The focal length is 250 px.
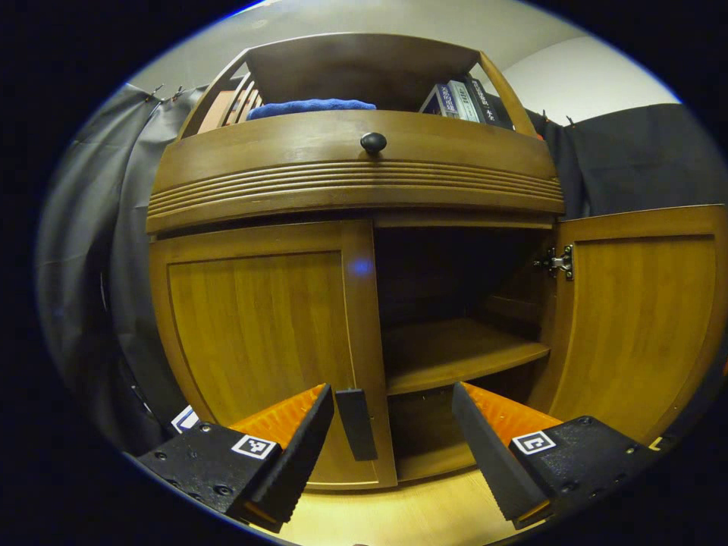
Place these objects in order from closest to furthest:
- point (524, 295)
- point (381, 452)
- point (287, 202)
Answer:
point (287, 202) < point (381, 452) < point (524, 295)

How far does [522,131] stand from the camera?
0.26 meters

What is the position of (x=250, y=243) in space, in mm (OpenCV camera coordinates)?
(-112, -33, 219)

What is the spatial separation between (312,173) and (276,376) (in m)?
0.25

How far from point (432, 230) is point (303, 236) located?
0.14m

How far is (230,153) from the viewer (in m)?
0.20

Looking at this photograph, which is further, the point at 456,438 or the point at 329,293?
the point at 456,438

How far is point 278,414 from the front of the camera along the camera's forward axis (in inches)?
4.01

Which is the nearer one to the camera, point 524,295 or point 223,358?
point 223,358

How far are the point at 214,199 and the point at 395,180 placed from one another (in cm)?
18.8

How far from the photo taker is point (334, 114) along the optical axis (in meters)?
0.21

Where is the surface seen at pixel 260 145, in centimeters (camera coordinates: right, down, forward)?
(-11.2, -14.9, 20.5)

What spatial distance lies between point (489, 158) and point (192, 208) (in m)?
0.34

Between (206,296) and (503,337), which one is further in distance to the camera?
(503,337)

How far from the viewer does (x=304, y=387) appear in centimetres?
24.4

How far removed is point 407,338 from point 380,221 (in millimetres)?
282

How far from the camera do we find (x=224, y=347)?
228 millimetres

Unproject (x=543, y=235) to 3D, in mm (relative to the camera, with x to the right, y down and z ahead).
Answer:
(256, -63, 277)

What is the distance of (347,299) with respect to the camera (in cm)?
23.6

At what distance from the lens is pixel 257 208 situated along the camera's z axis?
0.692ft

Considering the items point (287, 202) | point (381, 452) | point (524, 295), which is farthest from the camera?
point (524, 295)

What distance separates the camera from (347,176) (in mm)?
217

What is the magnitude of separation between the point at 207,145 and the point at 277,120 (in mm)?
88
